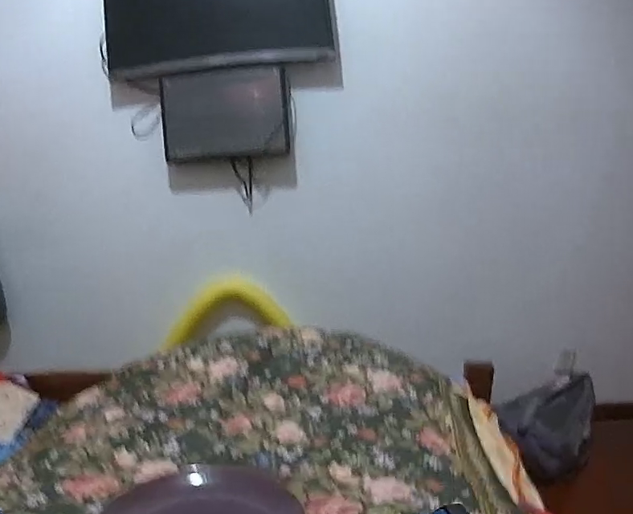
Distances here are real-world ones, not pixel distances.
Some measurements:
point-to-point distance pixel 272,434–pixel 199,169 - 1.17 m
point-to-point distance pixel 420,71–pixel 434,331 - 0.88 m
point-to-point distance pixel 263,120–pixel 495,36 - 0.87 m
